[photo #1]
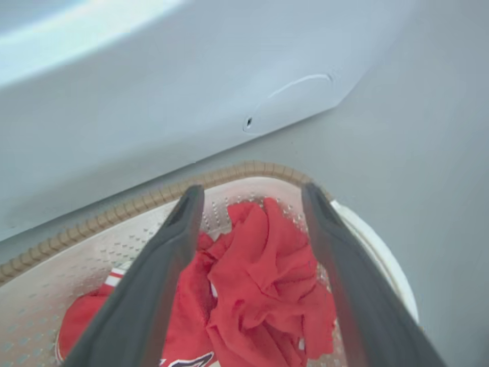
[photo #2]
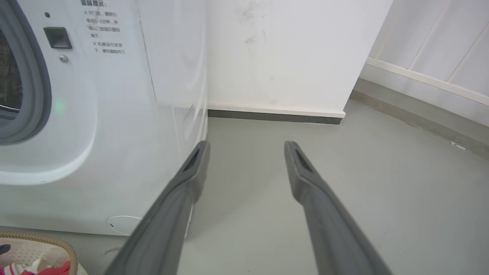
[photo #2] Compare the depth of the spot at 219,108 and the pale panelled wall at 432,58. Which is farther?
pale panelled wall at 432,58

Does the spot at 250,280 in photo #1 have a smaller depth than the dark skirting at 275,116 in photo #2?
Yes.

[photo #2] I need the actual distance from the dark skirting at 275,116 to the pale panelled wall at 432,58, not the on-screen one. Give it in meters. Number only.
1.077

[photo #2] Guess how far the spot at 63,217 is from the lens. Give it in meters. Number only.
0.400

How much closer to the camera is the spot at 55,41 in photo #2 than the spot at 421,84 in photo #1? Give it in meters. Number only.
0.245

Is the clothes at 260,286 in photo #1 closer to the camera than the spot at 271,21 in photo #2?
Yes.

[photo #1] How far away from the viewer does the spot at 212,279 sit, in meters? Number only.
0.237

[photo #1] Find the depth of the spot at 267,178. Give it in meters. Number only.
0.239

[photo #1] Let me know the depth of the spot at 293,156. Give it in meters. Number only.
0.396

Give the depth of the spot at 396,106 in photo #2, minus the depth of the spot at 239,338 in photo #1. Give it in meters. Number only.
0.876

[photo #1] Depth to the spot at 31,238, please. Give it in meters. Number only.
0.341

